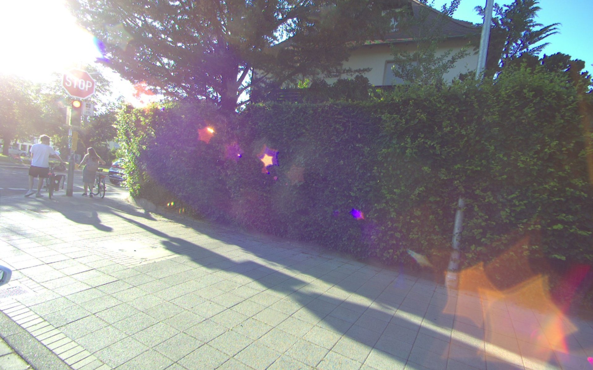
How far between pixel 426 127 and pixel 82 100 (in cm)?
1070

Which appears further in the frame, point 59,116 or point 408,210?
point 59,116

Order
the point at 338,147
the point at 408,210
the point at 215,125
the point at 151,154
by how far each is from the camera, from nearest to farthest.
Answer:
the point at 408,210, the point at 338,147, the point at 215,125, the point at 151,154

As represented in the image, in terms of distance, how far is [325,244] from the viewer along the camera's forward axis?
6.00m

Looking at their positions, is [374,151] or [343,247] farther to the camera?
[343,247]

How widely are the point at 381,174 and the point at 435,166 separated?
35.3 inches

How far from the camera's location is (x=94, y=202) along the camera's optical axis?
932 cm

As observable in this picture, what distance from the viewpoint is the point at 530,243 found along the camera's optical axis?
14.1 feet

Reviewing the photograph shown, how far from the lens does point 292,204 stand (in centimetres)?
634

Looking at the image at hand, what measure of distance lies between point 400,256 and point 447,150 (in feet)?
6.07

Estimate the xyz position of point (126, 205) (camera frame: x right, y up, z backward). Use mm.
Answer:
(-5330, -358, -9494)

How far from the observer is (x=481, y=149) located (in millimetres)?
4523

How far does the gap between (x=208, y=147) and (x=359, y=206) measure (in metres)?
3.90

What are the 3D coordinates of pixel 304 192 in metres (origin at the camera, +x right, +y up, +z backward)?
(0.14, 0.02, -6.07)

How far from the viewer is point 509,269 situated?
4.53 meters

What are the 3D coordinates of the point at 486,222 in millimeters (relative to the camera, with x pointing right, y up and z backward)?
(2839, -426, -4582)

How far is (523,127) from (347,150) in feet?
8.54

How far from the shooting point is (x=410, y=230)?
5.15m

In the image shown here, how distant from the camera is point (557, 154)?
13.6 feet

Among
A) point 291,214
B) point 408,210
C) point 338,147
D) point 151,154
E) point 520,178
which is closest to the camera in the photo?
point 520,178

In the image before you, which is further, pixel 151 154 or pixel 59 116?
pixel 59 116

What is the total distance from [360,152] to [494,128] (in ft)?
6.74

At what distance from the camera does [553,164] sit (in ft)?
13.6
